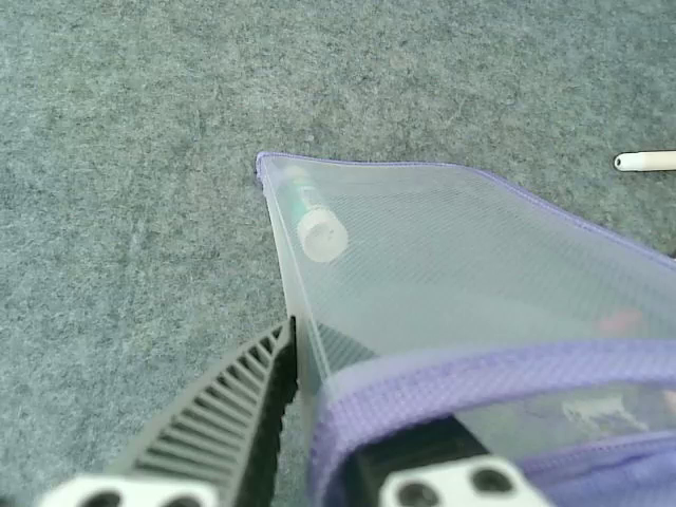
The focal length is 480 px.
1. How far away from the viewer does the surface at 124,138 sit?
It's roughly 266 millimetres from the lens.
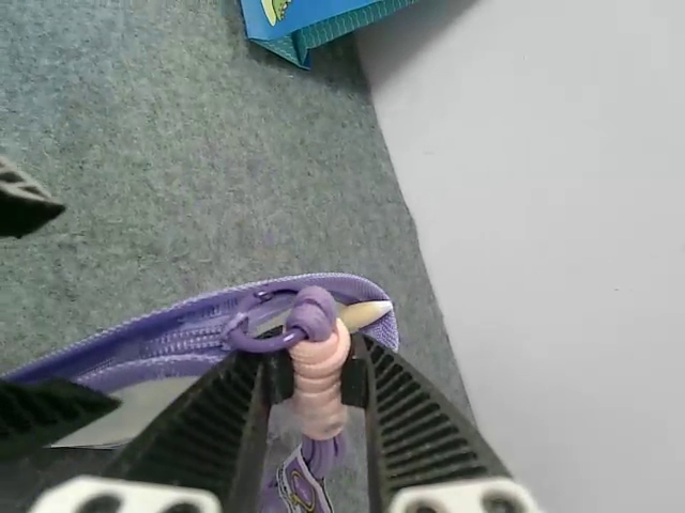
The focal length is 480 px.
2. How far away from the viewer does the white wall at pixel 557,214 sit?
It's roughly 422 millimetres from the lens.
